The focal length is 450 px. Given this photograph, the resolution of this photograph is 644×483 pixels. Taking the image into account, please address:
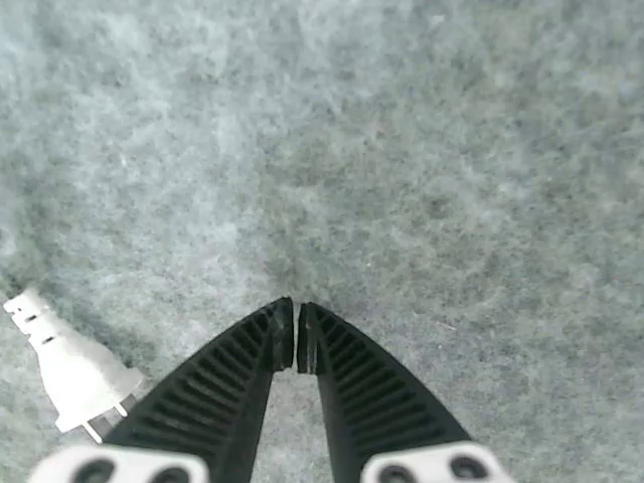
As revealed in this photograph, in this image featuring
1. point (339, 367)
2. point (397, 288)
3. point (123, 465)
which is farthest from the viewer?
point (397, 288)

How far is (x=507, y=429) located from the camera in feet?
0.447

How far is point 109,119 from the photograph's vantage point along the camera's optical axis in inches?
4.27

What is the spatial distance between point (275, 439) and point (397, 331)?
52 mm

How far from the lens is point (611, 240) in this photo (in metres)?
0.116

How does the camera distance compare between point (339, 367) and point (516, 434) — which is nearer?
point (339, 367)

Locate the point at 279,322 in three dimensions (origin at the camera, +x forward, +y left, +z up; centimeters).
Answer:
(11.0, 1.3, -2.0)

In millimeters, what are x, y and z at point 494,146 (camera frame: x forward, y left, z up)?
(109, -39, 23)

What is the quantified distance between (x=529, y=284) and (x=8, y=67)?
5.46 inches

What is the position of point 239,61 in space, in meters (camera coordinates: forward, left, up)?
(0.104, 0.021, 0.041)

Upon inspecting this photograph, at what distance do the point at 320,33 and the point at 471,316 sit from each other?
0.267ft

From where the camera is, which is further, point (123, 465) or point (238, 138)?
point (238, 138)

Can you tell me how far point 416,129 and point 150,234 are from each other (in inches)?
2.85

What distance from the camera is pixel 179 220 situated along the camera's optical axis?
0.382 ft

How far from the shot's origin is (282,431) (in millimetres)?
138

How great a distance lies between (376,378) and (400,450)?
18 mm

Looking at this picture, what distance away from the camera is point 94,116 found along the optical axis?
108 millimetres

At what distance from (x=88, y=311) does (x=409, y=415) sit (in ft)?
0.301

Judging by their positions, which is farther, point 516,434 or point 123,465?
point 516,434

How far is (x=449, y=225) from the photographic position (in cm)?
11.6

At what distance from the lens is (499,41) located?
101 mm

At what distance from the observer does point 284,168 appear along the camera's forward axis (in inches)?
4.39

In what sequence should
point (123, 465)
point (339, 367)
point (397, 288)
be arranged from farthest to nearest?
point (397, 288), point (339, 367), point (123, 465)
